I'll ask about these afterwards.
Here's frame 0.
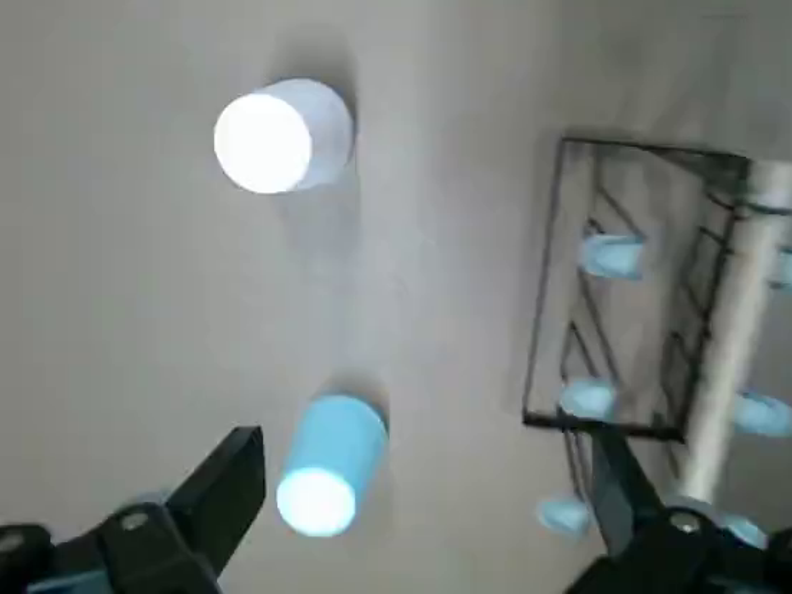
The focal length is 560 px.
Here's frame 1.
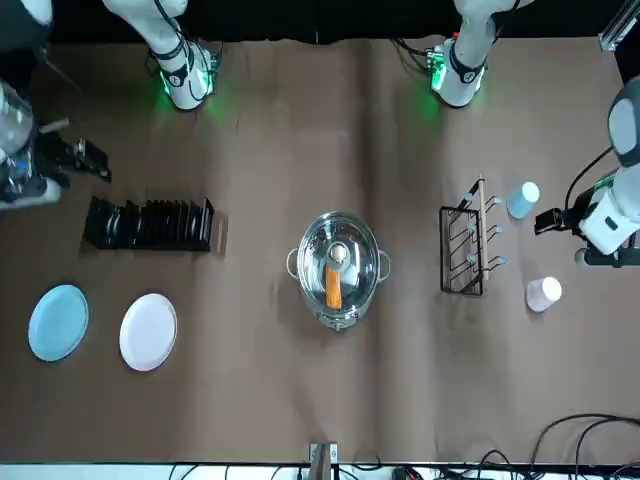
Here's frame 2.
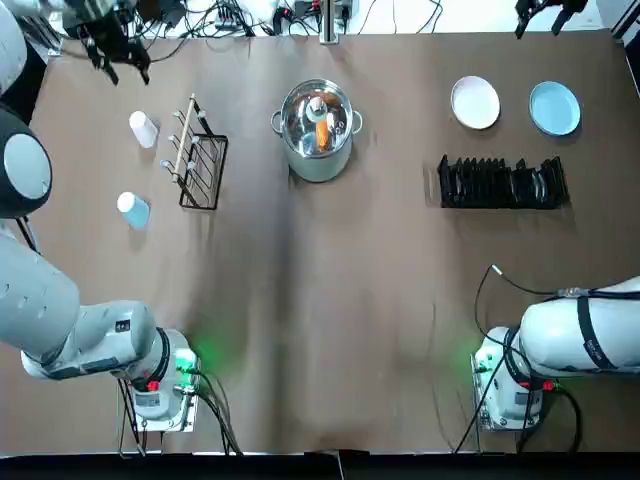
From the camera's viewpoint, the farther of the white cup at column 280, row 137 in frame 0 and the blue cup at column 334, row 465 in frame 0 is the blue cup.
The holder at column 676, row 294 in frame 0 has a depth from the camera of forty-three centimetres.
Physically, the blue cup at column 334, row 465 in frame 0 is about eleven centimetres in length.
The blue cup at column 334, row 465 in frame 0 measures six centimetres across.
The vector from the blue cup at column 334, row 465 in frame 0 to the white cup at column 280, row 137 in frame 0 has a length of twenty-two centimetres.
